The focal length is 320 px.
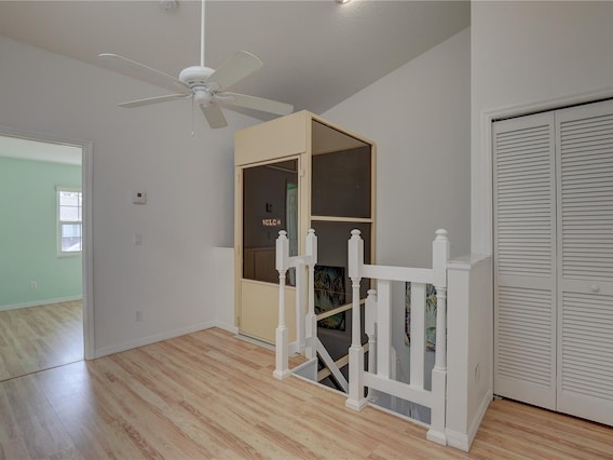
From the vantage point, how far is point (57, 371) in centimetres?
278

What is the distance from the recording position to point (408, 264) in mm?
3772

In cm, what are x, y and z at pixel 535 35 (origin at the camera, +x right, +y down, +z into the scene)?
(156, -133, 219)

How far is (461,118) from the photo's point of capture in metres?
3.39

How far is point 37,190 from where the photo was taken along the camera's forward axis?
5224 millimetres

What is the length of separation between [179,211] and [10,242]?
339 centimetres

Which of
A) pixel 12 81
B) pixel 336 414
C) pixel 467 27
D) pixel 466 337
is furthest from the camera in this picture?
pixel 467 27

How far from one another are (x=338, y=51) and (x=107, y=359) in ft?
12.5

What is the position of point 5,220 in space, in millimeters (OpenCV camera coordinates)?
(-4613, -141, 4871)

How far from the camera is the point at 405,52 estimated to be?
3546 millimetres

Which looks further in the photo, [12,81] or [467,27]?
[467,27]

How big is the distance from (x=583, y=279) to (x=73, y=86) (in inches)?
169

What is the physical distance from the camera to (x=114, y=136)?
3.17 m

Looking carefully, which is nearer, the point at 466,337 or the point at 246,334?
the point at 466,337

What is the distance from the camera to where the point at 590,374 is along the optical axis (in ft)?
6.67

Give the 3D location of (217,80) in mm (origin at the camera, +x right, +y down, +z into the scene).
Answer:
(-464, -779, 1661)

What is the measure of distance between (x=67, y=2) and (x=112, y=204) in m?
1.65

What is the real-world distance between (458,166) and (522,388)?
213 centimetres

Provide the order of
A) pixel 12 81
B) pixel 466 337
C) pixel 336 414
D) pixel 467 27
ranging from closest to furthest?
pixel 466 337
pixel 336 414
pixel 12 81
pixel 467 27

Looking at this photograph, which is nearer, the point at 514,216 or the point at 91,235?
the point at 514,216

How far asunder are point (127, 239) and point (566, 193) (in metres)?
3.74

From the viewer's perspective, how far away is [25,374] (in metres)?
2.72

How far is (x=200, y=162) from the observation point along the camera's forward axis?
152 inches
